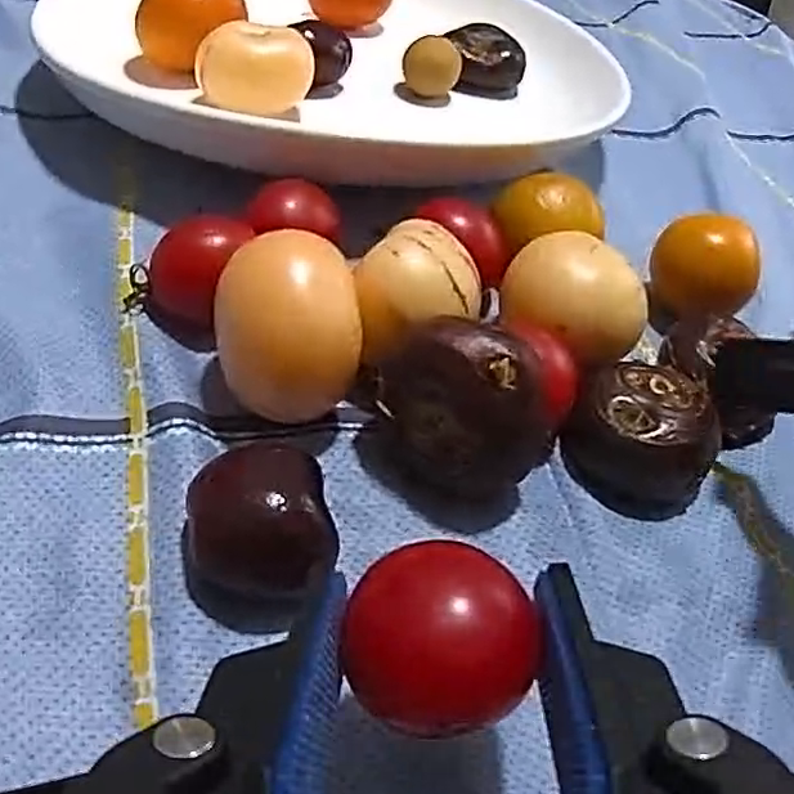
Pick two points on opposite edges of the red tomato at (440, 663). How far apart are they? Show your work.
Actual span ≈ 3.0 cm
Opposite edges: (440, 539), (440, 738)
Apparent span = 738 - 539 = 199 px
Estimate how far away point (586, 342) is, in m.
0.20
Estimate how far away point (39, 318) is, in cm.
19.7
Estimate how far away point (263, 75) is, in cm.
25.8
